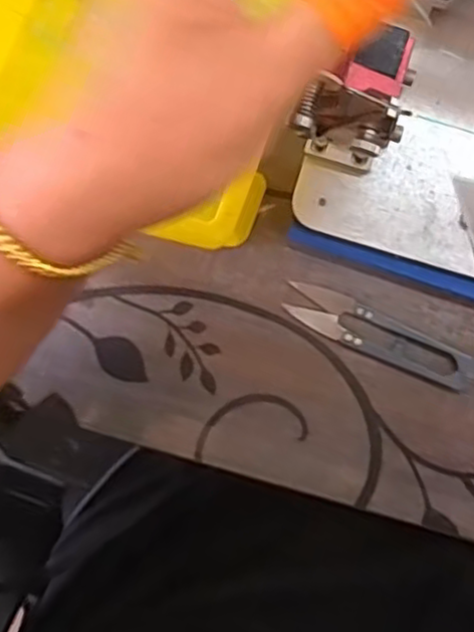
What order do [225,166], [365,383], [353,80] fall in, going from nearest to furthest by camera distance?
[225,166], [353,80], [365,383]

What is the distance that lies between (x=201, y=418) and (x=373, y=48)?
8.46 inches

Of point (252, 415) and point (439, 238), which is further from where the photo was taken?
point (252, 415)

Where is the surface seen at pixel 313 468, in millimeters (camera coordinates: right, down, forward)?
(41, 74, 370)

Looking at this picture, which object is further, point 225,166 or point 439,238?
point 439,238

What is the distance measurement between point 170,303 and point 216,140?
0.210m

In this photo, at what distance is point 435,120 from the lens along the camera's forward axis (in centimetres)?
33.0

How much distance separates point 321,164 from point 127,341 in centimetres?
13.7

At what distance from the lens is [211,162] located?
176mm

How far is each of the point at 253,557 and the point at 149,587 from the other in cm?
5.3

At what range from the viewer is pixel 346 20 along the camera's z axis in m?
0.170

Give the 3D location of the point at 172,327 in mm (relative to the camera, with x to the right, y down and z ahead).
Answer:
(-32, 3, 378)

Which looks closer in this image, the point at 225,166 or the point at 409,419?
the point at 225,166

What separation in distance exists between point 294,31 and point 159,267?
0.222 m

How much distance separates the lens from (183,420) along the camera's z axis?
37.9 centimetres

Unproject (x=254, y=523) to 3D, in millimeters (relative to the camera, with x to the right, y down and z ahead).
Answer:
(12, 100, 382)

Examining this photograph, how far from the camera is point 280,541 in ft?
1.197

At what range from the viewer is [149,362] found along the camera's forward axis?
0.380 metres

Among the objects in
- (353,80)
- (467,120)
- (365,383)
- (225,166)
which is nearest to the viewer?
(225,166)

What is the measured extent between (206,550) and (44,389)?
11.4 cm

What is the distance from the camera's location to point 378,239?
0.339 m

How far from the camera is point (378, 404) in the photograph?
1.189 feet

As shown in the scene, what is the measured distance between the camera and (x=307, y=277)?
1.197 feet
